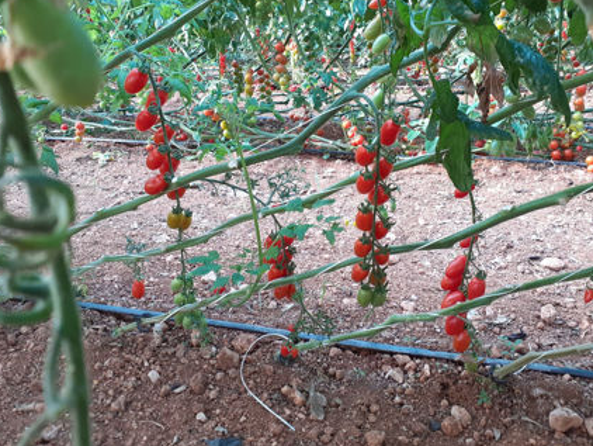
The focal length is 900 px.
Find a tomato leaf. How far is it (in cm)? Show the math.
Pixel: (543, 79)
Edge pixels: (515, 41), (571, 118)
Size in pixels = sqrt((571 - 515)^2 + (118 - 41)^2) = 95 px
Physical size ≈ 9.2 cm
Depth = focal length * physical size / size in pixels = 900 * 9.2 / 95 = 87.2 cm
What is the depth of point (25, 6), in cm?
50.6
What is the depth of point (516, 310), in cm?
155.2
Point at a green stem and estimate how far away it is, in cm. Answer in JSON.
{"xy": [564, 353], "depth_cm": 118.0}
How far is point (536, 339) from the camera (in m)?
1.447
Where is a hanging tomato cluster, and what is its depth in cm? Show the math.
Pixel: (373, 215)
Edge pixels: (370, 304), (382, 124)
Size in pixels = sqrt((382 - 370)^2 + (304 - 124)^2) = 180 px
Physical size ≈ 22.4 cm
Depth = focal length * physical size / size in pixels = 900 * 22.4 / 180 = 112.0 cm
